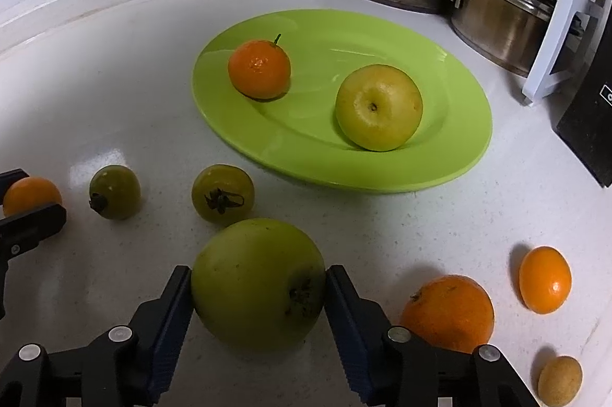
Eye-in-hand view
Which half of the picture (right or left) would you mask so that the part of the green plate at <453, 139> stays visible? left
Suppose the image is cut in two down the middle and only the left piece is saved. Is the part of the green plate at <453, 139> in the saved piece? no
After the wrist spins the camera half a turn around its viewing axis, where would the yellow-green apple at <378, 107> be relative to the large green apple at <258, 282>: left or right? left
Suppose a person claims the tangerine at <258, 68> is closer to the lens than the large green apple at <258, 282>. Is that person wrong or right? wrong
If the wrist camera were rolled a full turn about its viewing axis before the shot, which side of the yellow-green apple at <378, 107> would the tangerine at <258, 68> appear on, right or left? left
If the items were numbered upward starting from the bottom of the picture, which of the large green apple at <258, 282> or the yellow-green apple at <378, 107> gets the smaller number? the large green apple
